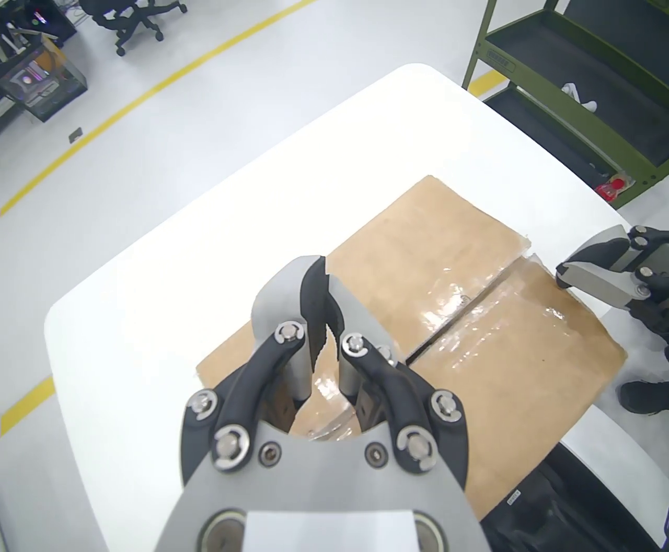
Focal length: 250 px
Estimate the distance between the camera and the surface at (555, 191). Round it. Approx. 0.40 m
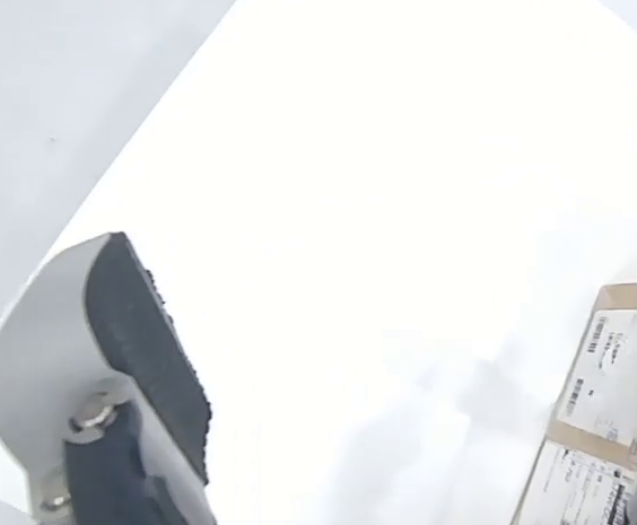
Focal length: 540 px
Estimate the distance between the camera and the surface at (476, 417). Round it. Approx. 0.43 m
